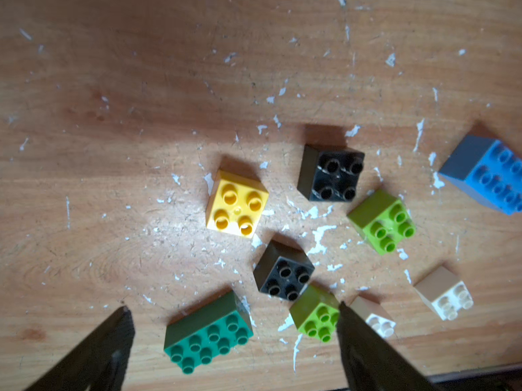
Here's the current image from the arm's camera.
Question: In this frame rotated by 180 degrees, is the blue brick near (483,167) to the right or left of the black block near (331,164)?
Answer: left

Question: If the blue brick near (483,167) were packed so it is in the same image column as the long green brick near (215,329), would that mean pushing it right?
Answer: no

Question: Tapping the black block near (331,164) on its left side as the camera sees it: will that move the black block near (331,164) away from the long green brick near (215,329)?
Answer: yes

